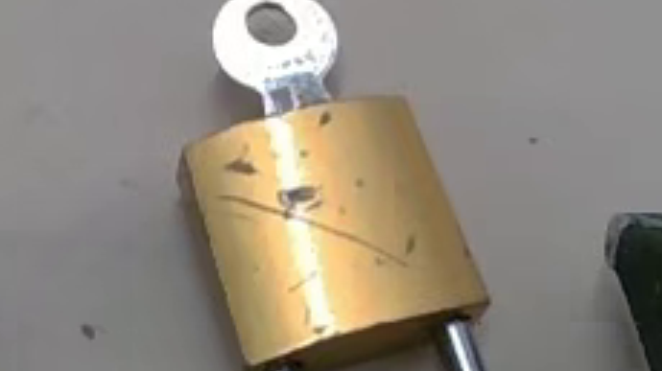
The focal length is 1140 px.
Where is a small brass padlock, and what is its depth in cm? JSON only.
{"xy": [332, 234], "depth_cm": 10.0}
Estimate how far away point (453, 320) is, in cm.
10.1
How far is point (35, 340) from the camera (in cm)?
10.1
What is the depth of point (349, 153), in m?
0.103
